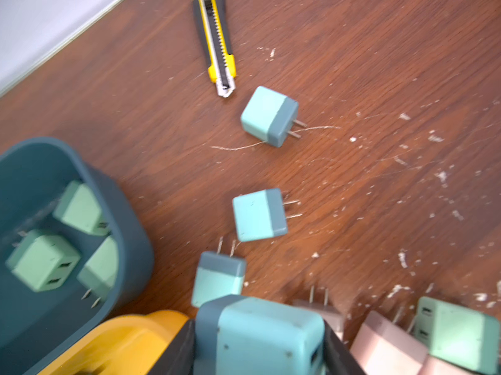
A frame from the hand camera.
Moving the yellow box at pixel 134,337 toward the teal-blue plug at pixel 261,334: is that a move to the left or to the right in this view?
right
Camera-relative depth: does the teal-blue plug at pixel 261,334 move closer or farther to get to the yellow box at pixel 134,337?
farther
To decrease the distance from the yellow box at pixel 134,337, which vertical direction in the image should the gripper take?
down
